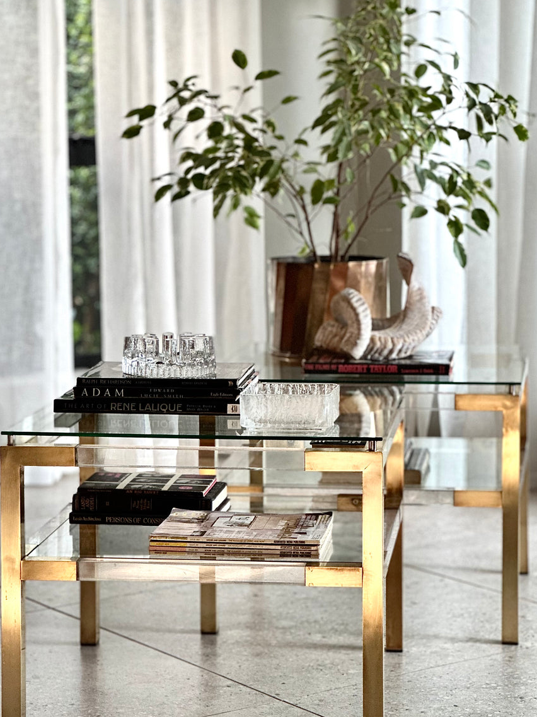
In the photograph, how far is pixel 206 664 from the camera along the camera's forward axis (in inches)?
94.1

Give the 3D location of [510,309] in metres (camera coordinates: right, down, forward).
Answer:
(0.76, -0.16, 3.89)

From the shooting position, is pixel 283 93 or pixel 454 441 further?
pixel 283 93

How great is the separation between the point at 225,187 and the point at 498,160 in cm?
142

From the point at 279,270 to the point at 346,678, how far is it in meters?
0.96

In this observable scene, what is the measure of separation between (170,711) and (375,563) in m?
0.50

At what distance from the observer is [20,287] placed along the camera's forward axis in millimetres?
4032

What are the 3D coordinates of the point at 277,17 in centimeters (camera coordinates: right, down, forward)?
(3, -114, 411)

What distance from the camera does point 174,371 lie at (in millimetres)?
2125

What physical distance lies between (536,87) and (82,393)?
7.29ft

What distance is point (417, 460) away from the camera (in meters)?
2.78

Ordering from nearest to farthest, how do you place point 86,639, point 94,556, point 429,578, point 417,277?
point 94,556 < point 86,639 < point 429,578 < point 417,277

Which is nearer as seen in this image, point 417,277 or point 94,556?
point 94,556

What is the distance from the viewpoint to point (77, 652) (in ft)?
8.07

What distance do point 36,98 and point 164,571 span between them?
241cm

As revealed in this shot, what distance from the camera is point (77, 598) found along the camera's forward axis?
282 centimetres

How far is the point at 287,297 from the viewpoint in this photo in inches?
110

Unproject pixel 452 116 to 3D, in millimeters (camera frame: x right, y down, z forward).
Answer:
(576, -756, 3855)

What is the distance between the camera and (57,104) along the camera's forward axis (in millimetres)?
4005

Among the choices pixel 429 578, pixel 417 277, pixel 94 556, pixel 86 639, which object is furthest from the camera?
pixel 417 277

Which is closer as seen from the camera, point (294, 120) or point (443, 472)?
point (443, 472)

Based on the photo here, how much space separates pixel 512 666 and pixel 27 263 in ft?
7.43

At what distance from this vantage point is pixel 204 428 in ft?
6.45
